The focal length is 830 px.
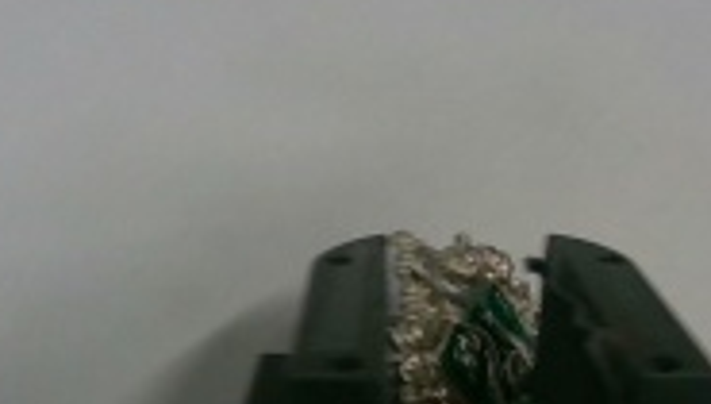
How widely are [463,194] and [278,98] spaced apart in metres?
0.036

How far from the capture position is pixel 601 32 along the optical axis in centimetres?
17.5

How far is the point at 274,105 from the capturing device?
0.145 m

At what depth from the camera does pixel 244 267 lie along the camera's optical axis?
12.5cm

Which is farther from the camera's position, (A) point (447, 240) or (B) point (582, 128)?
(B) point (582, 128)

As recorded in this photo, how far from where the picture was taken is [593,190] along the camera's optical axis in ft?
0.486

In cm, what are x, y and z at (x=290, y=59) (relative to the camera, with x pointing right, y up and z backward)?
(-1.1, 2.5, -15.2)

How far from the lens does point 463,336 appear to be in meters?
0.093

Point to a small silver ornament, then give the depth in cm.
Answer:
[463, 375], 9.2 cm

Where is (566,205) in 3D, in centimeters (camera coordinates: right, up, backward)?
(3.7, -0.1, -14.5)

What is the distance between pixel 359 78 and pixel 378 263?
0.066m

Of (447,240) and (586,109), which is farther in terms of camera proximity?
(586,109)

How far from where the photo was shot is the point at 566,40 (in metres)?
0.171

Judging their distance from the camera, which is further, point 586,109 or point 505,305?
point 586,109

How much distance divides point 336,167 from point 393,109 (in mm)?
18

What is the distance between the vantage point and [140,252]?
0.405 feet

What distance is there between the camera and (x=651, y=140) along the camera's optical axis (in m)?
0.159
